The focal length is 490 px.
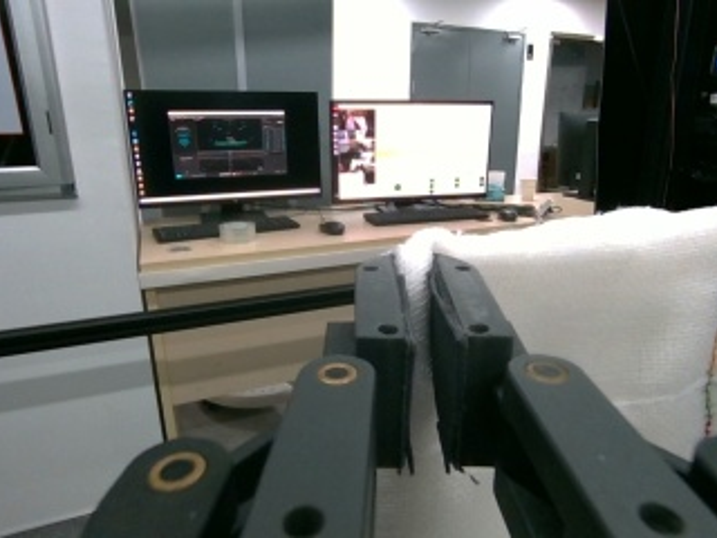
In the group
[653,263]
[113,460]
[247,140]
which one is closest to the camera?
[653,263]

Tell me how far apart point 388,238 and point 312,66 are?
0.830 metres

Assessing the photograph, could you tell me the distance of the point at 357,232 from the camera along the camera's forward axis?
1518mm

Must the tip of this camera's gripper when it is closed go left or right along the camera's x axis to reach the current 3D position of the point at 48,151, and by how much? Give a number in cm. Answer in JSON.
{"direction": "left", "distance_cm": 67.2}

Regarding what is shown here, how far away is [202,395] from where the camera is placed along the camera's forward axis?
4.494 ft

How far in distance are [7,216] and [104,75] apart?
0.368m

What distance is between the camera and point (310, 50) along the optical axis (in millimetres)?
1836

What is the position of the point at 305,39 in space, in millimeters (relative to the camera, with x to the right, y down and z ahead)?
(-197, -860, 1817)

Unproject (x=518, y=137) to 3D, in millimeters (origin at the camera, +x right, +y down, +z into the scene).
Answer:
(1617, -1325, 4888)

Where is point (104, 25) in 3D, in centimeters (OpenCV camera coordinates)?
(-54.1, -51.7, 103.2)

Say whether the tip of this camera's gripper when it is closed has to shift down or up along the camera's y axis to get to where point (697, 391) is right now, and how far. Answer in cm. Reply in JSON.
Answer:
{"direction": "down", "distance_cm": 2.5}

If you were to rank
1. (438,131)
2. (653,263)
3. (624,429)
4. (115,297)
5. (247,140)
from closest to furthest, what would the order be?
(624,429) → (653,263) → (115,297) → (247,140) → (438,131)

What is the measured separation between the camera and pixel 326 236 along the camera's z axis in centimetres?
147.2

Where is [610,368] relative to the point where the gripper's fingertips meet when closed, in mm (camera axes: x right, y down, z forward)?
(52, 17, 6)

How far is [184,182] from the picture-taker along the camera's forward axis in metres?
1.566

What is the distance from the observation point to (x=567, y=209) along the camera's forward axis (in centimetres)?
187.4

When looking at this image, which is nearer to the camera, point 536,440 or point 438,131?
point 536,440

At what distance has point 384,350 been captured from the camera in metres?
0.079

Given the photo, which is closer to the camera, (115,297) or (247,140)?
(115,297)

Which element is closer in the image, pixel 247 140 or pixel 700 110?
pixel 700 110

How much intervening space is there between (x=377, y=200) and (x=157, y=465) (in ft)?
5.775

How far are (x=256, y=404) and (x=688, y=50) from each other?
1719 millimetres

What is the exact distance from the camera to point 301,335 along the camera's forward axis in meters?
1.444

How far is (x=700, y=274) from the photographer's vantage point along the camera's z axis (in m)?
0.120

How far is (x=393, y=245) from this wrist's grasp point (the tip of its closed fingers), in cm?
135.8

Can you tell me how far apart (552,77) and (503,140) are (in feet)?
2.865

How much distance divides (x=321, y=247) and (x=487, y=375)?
4.299ft
